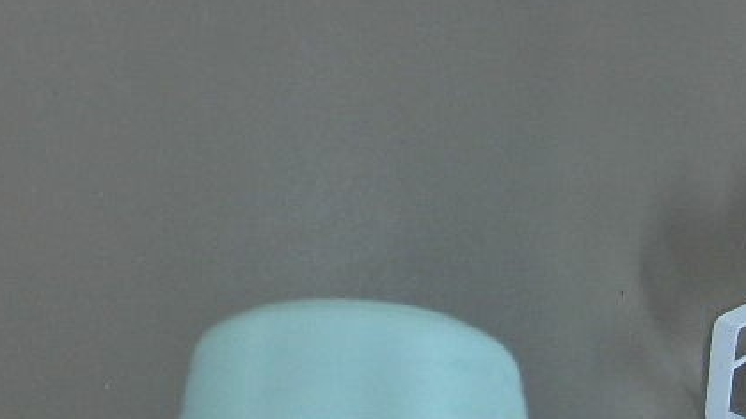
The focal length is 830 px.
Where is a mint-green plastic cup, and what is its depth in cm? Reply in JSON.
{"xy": [331, 407], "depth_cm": 11.8}
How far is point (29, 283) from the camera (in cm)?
27.4
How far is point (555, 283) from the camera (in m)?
0.407
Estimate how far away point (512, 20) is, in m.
0.357
